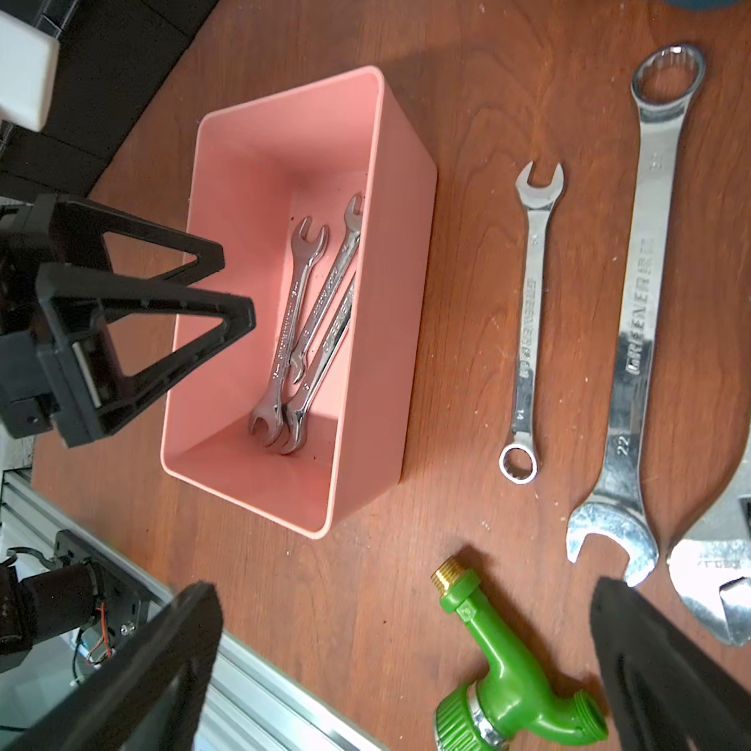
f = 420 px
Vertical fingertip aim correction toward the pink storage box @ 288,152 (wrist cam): Up
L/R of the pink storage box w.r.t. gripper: Left
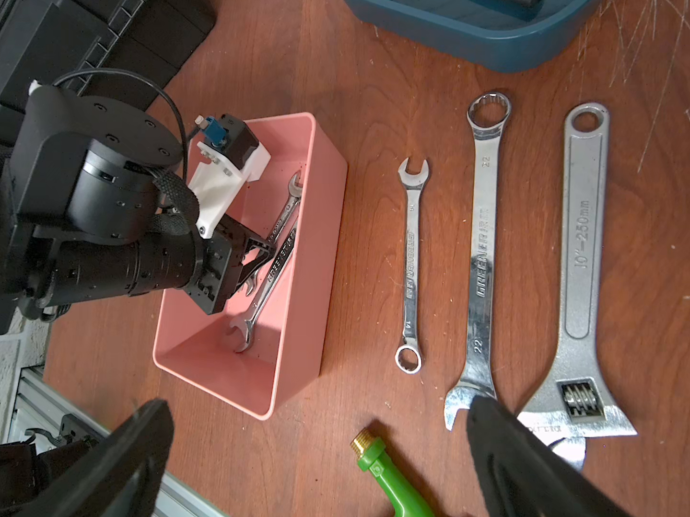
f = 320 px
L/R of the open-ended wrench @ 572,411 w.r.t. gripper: Right
